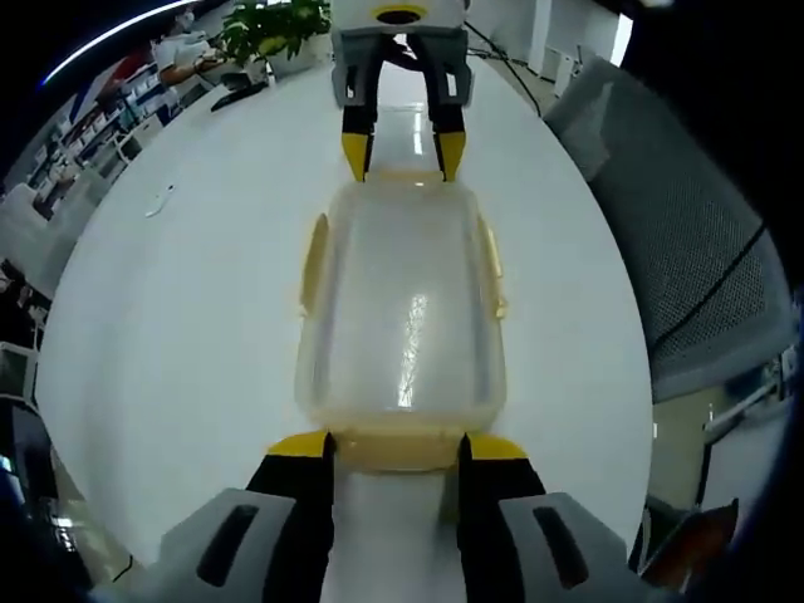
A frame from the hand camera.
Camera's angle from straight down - 26°
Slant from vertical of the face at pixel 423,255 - 88°
